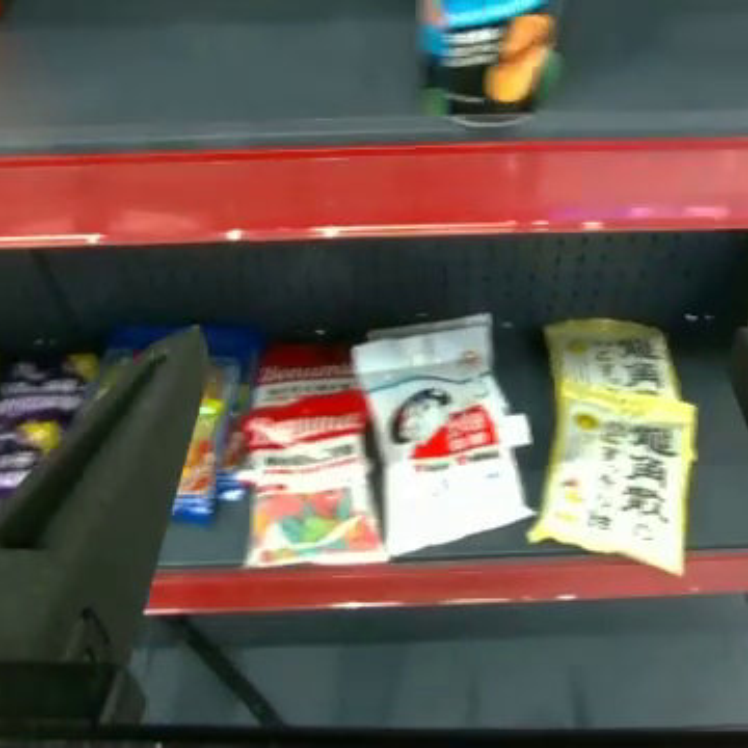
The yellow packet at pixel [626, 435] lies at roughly 67 centimetres from the camera.
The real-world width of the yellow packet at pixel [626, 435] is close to 13 centimetres.
